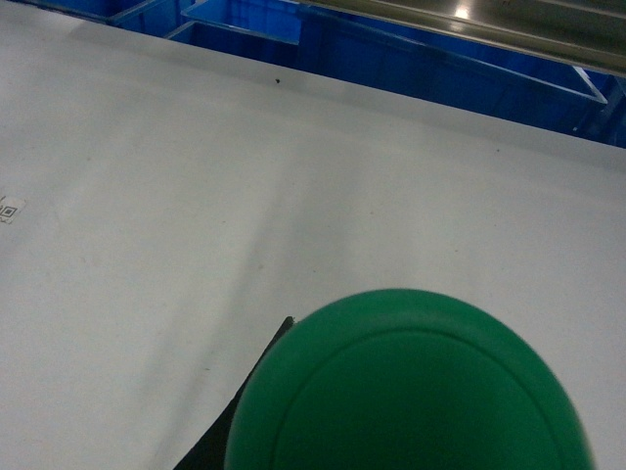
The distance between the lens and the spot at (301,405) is 6.6 centimeters.
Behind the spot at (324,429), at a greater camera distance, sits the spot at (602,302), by 19.8 centimeters.
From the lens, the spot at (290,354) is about 7.1 centimeters away.
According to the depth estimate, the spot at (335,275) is 25.1 centimeters from the camera.
